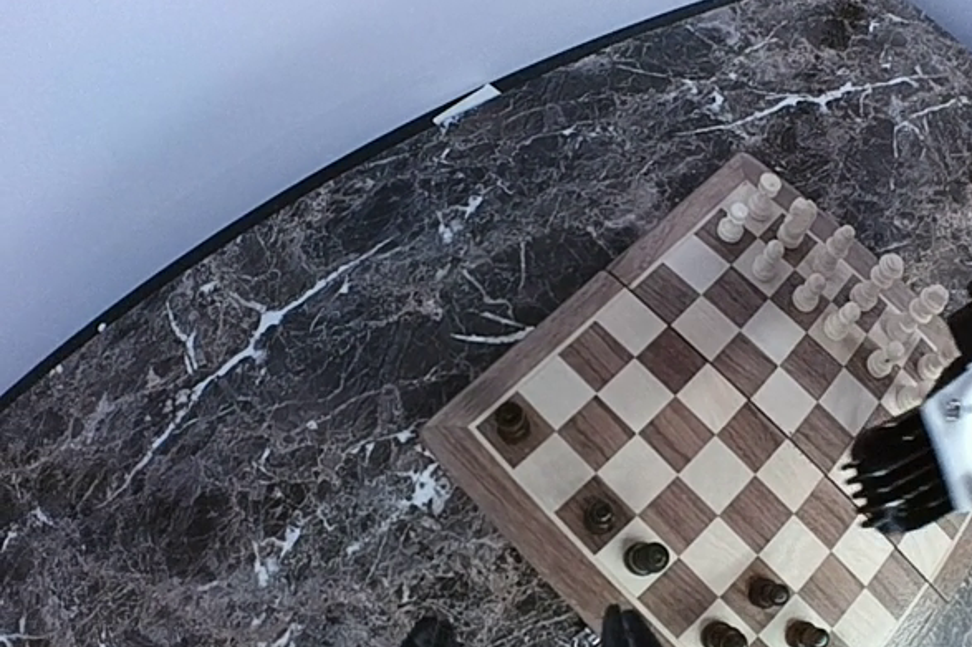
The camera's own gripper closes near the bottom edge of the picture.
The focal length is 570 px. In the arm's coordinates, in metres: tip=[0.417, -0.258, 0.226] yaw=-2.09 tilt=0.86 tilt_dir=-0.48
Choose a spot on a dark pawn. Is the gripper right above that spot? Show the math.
Dark pawn: pixel (646, 558)
Spot straight below the gripper: (548, 603)
Offset right in the picture: about 0.047 m
Offset up in the picture: about 0.020 m
Picture right, in the arm's axes = (cos(yaw), sin(yaw)) = (cos(-2.09), sin(-2.09)) = (-0.496, -0.868)
Picture up, in the arm's axes = (-sin(yaw), cos(yaw)) = (0.868, -0.496)
Move = offset right * picture right + offset up * picture up = 0.047 * (-0.496, -0.868) + 0.020 * (0.868, -0.496) = (-0.006, -0.051) m
Goal = tip + move = (0.417, -0.258) + (-0.006, -0.051) = (0.411, -0.309) m
Length of the move = sqrt((-0.006)^2 + (-0.051)^2) = 0.051 m
Lined up (within 0.02 m)? 0.051 >= 0.02, so no
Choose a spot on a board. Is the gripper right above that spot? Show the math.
Board: pixel (689, 401)
Spot straight below the gripper: (548, 603)
Offset right in the picture: about 0.079 m
Offset up in the picture: about 0.103 m
Picture right, in the arm's axes = (cos(yaw), sin(yaw)) = (cos(-2.09), sin(-2.09)) = (-0.496, -0.868)
Picture up, in the arm's axes = (-sin(yaw), cos(yaw)) = (0.868, -0.496)
Move = offset right * picture right + offset up * picture up = 0.079 * (-0.496, -0.868) + 0.103 * (0.868, -0.496) = (0.050, -0.120) m
Goal = tip + move = (0.417, -0.258) + (0.050, -0.120) = (0.467, -0.378) m
Length of the move = sqrt(0.050^2 + (-0.120)^2) = 0.130 m
Lined up (within 0.02 m)? 0.130 >= 0.02, so no
